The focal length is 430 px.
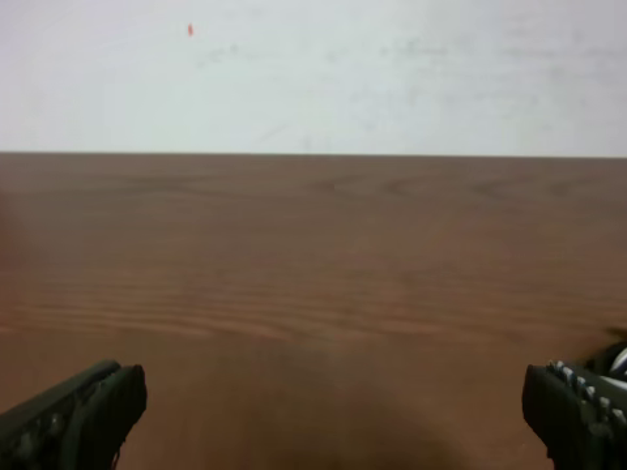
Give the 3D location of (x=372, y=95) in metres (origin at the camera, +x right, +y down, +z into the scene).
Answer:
(0.080, -0.186, 0.564)

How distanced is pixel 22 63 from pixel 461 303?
630mm

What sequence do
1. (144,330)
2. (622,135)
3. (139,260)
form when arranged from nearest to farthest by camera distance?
1. (144,330)
2. (139,260)
3. (622,135)

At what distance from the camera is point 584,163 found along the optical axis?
566 millimetres

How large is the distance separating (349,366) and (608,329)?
0.685ft

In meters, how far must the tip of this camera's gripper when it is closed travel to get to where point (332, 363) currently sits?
0.220

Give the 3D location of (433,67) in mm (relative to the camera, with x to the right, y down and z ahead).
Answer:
(154, -216, 537)

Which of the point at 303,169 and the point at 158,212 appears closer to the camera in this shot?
the point at 158,212

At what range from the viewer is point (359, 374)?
0.978 ft

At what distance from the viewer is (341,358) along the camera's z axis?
1.021 feet

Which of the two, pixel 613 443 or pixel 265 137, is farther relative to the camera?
pixel 265 137

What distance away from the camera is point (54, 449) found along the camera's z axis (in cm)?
6.7

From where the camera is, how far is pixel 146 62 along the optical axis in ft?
1.864

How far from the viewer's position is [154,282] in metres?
0.391

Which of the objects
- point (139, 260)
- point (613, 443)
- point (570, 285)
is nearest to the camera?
point (613, 443)

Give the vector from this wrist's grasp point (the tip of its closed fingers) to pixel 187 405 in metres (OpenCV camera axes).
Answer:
(-0.088, 0.079, 0.189)

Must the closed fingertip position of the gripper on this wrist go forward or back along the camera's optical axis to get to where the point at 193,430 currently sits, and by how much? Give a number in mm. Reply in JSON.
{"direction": "forward", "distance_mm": 174}

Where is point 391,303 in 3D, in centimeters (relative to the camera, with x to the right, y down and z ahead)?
(6.6, 5.8, 35.6)

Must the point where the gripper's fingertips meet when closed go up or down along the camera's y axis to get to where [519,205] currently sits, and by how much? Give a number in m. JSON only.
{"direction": "up", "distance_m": 0.068}

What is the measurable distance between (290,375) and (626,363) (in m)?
0.229

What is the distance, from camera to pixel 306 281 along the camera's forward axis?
0.384 metres

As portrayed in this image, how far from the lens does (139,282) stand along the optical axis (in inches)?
15.42

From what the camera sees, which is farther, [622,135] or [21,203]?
[622,135]

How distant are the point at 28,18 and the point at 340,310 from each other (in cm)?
54.6

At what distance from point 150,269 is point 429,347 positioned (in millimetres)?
262

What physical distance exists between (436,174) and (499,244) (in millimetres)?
162

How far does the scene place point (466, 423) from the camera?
263 millimetres
